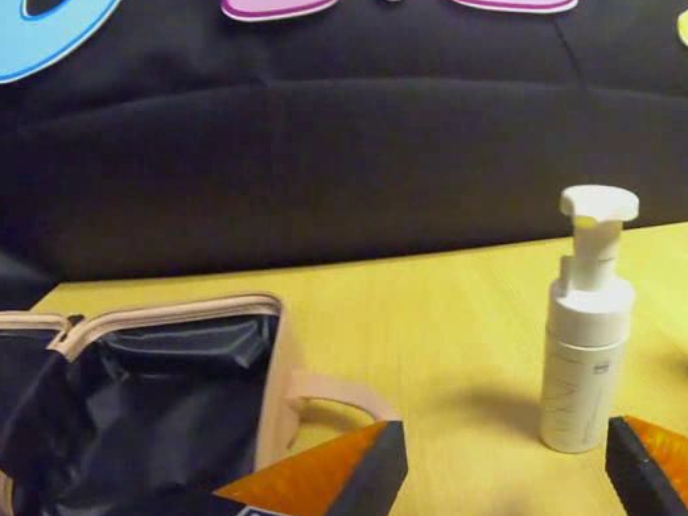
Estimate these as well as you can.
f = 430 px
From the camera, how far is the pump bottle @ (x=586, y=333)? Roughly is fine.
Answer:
The camera is 176 millimetres from the pump bottle @ (x=586, y=333).
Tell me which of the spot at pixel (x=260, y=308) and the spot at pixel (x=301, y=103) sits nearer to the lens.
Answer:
The spot at pixel (x=260, y=308), I think.
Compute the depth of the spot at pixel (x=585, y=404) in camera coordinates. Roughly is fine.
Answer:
Roughly 197 millimetres.
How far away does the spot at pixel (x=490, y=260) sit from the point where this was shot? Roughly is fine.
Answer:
Estimated at 494 millimetres.
